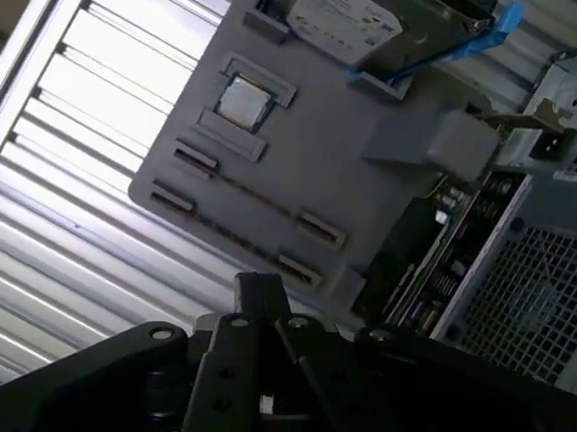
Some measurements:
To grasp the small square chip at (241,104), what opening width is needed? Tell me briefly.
Something like 0.034 m.
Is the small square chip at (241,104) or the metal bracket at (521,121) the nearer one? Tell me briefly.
That's the metal bracket.
